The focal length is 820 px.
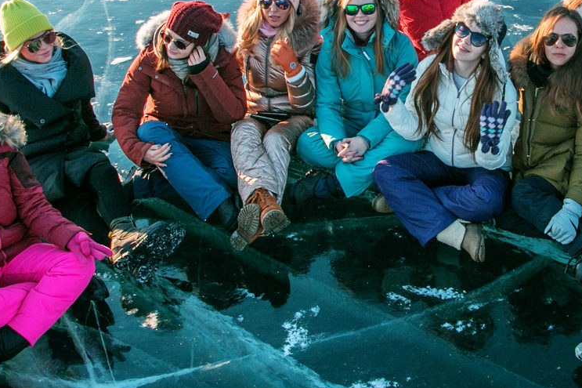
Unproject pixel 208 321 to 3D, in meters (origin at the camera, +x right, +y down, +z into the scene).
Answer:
(-0.38, 0.61, 4.19)

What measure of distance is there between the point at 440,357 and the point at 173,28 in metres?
2.23

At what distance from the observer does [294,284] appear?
4.38m

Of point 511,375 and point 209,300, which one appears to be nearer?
point 511,375

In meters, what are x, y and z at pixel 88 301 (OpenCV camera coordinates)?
(-0.98, 0.52, 4.39)

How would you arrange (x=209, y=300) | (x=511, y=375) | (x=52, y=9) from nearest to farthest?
(x=511, y=375) → (x=209, y=300) → (x=52, y=9)

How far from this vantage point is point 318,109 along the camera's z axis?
4903 mm

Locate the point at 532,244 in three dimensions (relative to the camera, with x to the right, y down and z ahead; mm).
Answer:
(1337, 289, 4455)

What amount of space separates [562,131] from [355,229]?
1302 mm

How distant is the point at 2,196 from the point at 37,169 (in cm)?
76

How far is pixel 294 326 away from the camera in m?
4.10

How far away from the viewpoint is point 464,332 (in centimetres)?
394

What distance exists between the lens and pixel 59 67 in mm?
4746

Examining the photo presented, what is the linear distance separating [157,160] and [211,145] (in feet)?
1.39

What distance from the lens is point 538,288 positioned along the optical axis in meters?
4.16

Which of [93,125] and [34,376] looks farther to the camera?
[93,125]

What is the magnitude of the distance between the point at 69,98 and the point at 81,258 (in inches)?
43.6

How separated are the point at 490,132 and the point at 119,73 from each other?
3.11 m

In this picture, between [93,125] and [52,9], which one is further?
[52,9]

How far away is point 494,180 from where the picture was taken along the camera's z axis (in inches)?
173

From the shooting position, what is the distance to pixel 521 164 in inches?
177

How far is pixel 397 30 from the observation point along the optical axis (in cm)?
481

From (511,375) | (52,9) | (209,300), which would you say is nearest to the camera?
(511,375)
